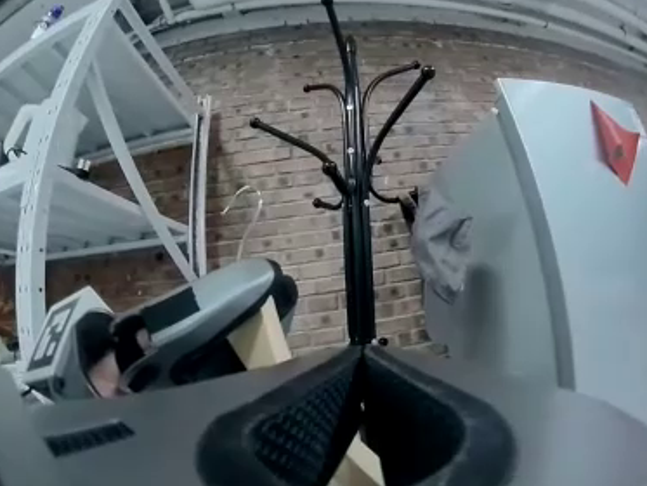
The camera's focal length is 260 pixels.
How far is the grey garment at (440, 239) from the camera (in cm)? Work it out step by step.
Physical span ~ 15.2 cm
Edge pixels: (431, 289), (448, 202)
Span in the image = sqrt((448 - 431)**2 + (289 - 202)**2) = 89 px
Depth = focal length * physical span / span in the image = 260 * 15.2 / 89 = 44.4 cm
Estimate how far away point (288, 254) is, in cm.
93.8
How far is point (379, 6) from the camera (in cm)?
119.0
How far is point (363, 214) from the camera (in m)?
0.474
